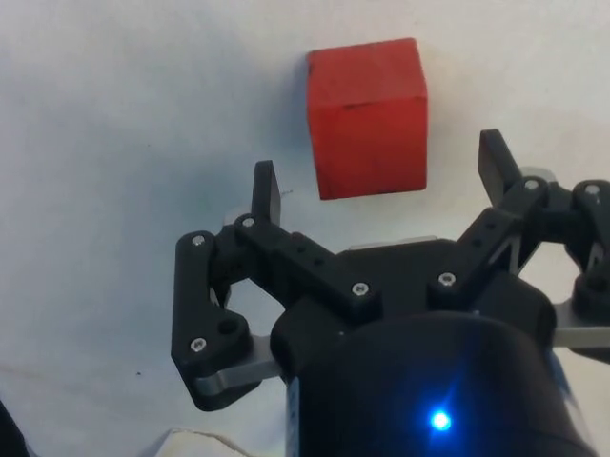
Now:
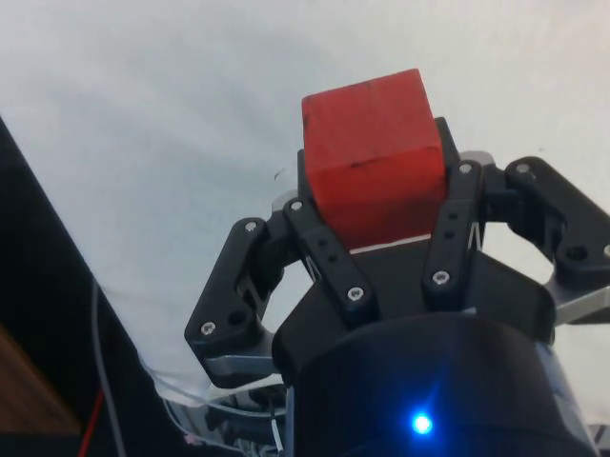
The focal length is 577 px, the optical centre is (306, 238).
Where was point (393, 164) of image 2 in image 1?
moved
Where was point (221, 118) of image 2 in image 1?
[199, 96]
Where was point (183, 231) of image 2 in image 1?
[110, 275]
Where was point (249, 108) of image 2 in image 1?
[250, 82]
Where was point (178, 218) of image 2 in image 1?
[104, 254]
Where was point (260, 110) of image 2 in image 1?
[269, 89]
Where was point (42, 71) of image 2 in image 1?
out of view
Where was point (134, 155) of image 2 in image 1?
[37, 147]
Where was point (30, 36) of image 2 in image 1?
out of view
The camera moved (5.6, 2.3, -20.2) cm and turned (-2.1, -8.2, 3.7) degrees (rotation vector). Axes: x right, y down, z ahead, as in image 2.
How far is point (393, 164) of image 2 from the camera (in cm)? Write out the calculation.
Match in image 1: it moved, so can't triangulate
Depth ≈ 17.0 cm
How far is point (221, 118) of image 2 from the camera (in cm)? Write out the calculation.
Match in image 1: (199, 96)
Lens distortion: small
Corrected for the turn = (199, 96) rotated by (2.1, 8.2, -3.7) degrees = (273, 81)
Parallax in x = 273 - 221 = 52 px
Pixels from centre = 273 - 306 = -33 px
Depth = (focal length × move right - pixels from centre × move ahead) / parallax = (577 × 5.6 - (-33) × (-20.2)) / 52 = (3231.2 - 666.6) / 52 = 2564.6 / 52 = 49.3 cm
